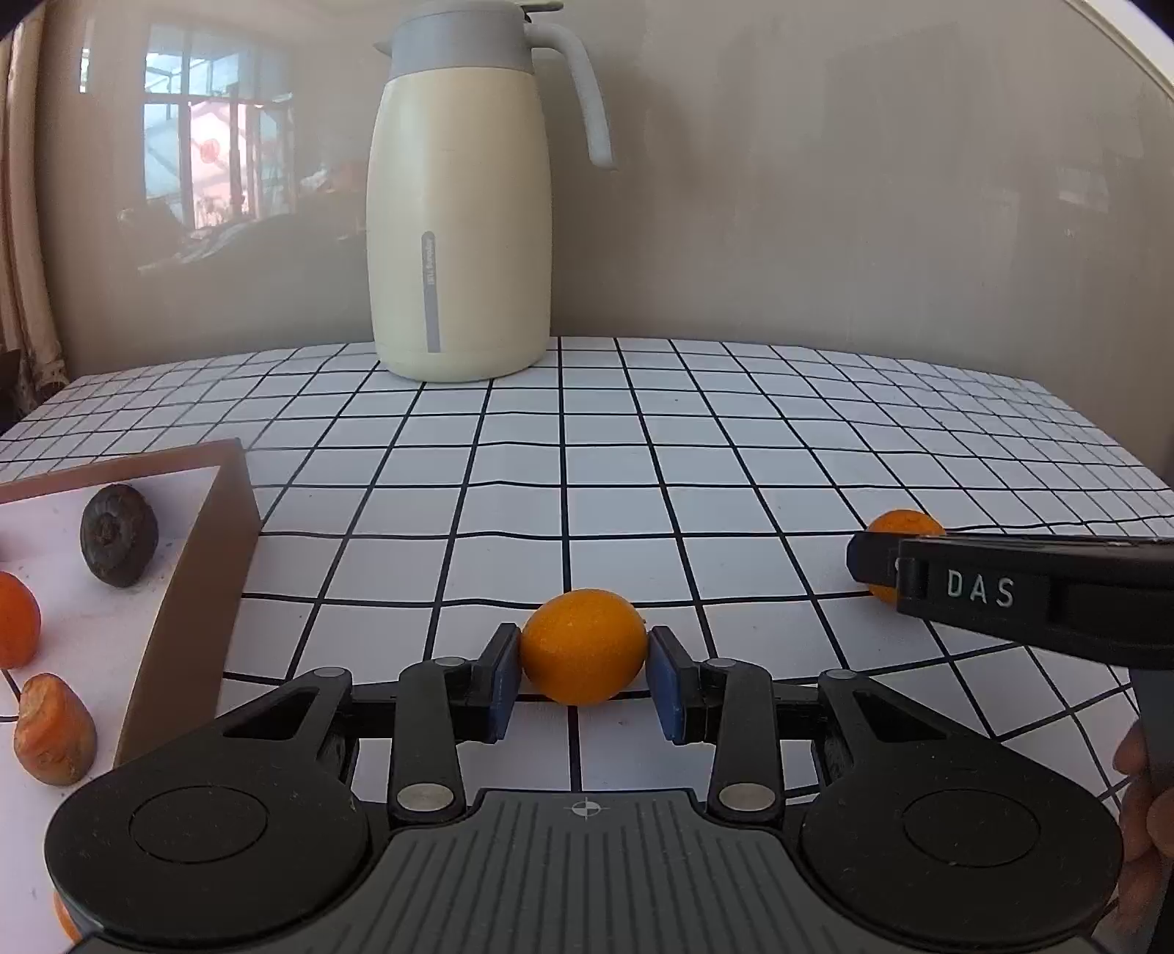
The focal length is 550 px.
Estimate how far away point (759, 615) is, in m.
0.191
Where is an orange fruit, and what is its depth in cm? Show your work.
Position in the image: (585, 643)
Endpoints: (534, 683), (634, 608)
Size in the image = √((634 - 534)² + (683 - 608)²) = 125 px
True size ≈ 3.3 cm
Depth = focal length × true size / size in the image = 550 × 3.3 / 125 = 14.5 cm
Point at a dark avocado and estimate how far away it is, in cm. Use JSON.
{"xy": [119, 528], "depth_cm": 16.8}
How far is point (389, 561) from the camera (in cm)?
20.9
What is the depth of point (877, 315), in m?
0.473
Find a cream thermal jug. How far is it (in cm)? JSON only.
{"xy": [458, 180], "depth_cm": 28.8}
